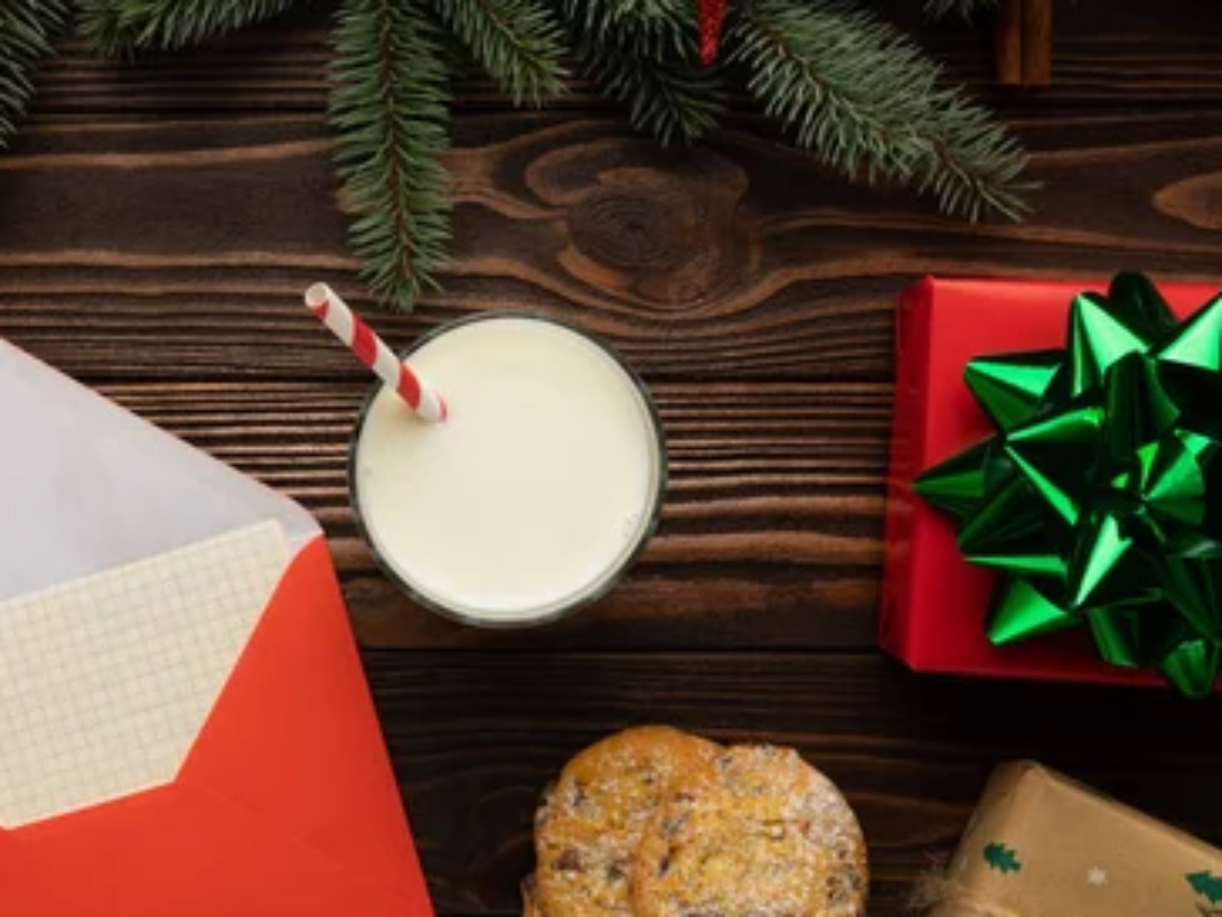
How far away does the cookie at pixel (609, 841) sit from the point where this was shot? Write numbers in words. Twenty-five inches
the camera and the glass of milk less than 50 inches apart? Yes
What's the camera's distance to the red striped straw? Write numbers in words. Twenty-three inches
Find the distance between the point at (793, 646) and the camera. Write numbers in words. Twenty-six inches
